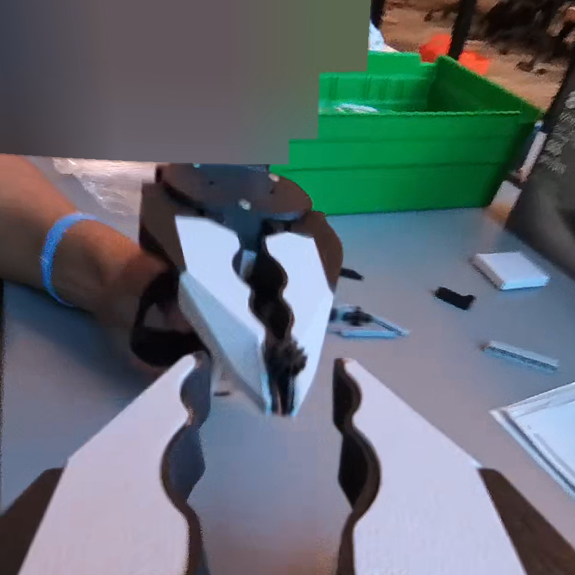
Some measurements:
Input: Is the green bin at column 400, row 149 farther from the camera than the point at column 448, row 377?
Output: yes
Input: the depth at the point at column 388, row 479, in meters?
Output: 0.085
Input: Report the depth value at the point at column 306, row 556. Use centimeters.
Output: 24.1
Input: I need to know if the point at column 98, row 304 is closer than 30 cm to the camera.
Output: no
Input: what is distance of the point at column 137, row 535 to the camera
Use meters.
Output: 0.072
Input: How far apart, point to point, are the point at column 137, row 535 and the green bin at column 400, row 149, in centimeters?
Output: 51.7
